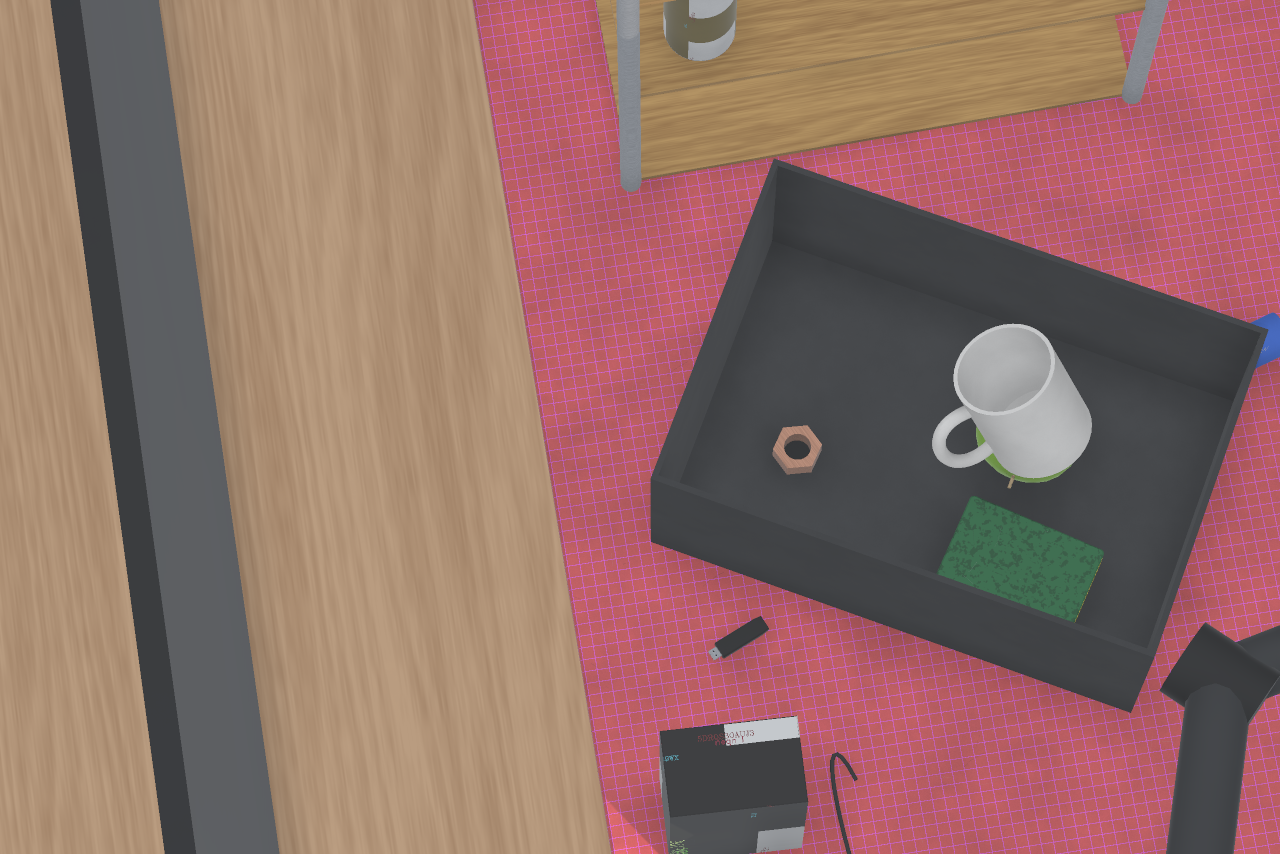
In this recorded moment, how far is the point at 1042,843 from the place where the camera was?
3401 millimetres

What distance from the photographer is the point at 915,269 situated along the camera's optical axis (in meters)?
3.478

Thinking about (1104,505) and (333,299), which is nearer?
(1104,505)

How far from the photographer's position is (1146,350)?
346.0 cm

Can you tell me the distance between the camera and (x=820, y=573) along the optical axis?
337.9 centimetres

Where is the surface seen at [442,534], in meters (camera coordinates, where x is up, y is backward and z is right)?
(-0.096, -4.137, -0.177)

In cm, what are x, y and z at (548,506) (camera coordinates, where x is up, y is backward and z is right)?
(-7.1, -414.4, -8.2)

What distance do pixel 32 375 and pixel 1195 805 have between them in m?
1.443

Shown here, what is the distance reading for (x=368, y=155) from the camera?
4.242m

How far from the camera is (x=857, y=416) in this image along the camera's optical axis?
3494 millimetres

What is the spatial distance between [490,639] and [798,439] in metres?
0.695

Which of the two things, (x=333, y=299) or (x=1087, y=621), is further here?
(x=333, y=299)

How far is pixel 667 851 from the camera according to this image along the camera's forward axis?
11.157 feet

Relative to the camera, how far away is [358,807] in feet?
13.337

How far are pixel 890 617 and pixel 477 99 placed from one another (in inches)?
39.46

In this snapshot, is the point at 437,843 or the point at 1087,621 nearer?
the point at 1087,621

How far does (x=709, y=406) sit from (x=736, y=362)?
4.1 cm
